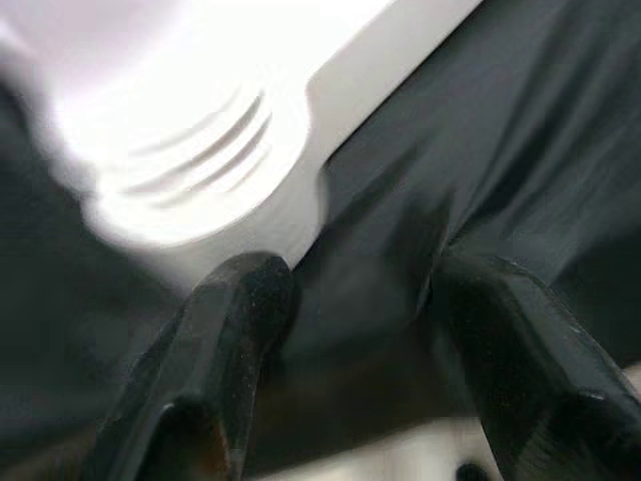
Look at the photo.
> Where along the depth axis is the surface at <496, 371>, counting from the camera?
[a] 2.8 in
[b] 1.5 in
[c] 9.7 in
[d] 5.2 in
a
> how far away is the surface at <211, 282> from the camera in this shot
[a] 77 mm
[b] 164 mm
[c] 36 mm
a
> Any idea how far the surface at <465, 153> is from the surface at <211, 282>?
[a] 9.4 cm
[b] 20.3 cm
a
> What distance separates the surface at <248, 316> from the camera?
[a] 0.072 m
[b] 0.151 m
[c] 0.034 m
a
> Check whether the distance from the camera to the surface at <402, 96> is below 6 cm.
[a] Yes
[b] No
b
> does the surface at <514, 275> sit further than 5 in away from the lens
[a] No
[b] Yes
a
